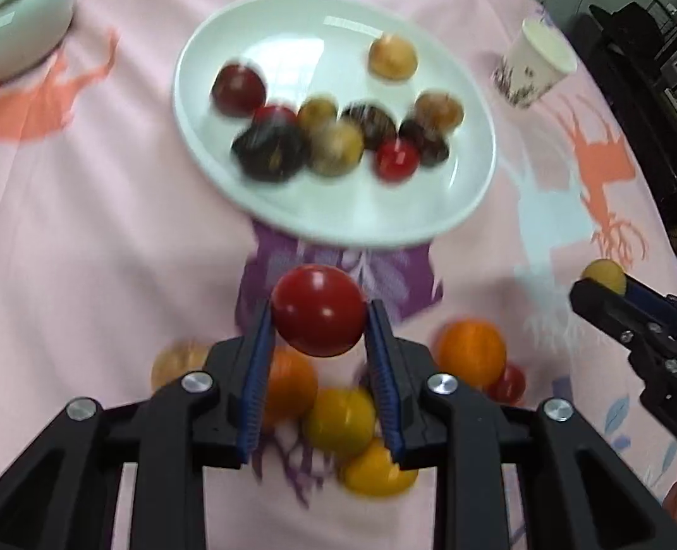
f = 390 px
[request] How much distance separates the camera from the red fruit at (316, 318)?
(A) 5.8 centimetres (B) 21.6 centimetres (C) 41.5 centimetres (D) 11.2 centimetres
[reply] (D) 11.2 centimetres
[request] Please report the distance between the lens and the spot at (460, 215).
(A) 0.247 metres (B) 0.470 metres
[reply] (A) 0.247 metres
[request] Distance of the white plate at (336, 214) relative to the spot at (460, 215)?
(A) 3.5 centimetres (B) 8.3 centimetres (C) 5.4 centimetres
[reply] (B) 8.3 centimetres
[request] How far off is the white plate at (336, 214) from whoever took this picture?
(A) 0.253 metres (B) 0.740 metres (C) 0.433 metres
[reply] (A) 0.253 metres
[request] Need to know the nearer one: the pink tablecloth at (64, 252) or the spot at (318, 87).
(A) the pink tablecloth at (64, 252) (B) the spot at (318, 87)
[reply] (A) the pink tablecloth at (64, 252)
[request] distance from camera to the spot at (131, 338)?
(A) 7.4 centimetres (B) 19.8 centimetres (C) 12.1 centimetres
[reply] (B) 19.8 centimetres
